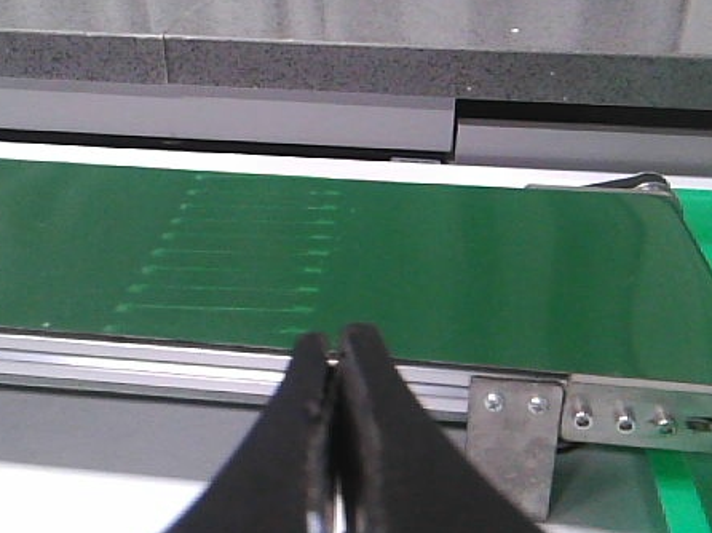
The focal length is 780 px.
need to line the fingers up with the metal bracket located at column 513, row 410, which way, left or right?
right

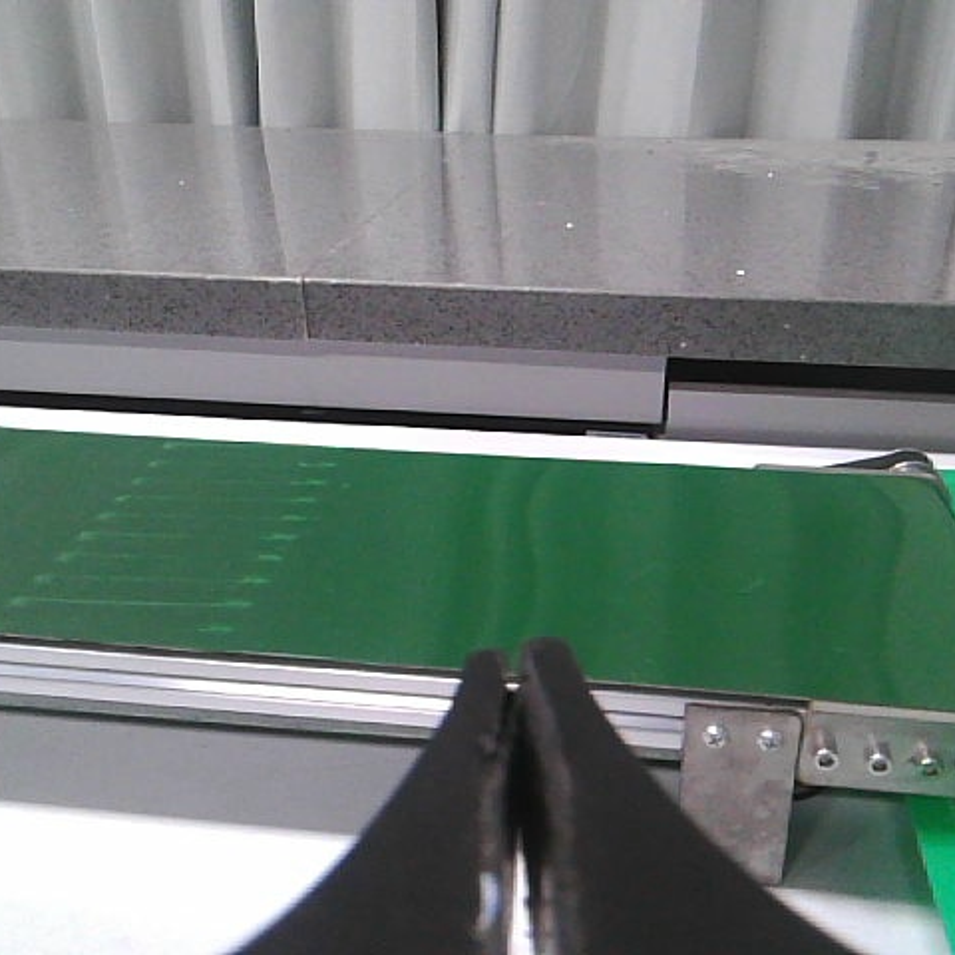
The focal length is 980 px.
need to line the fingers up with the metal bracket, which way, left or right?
right

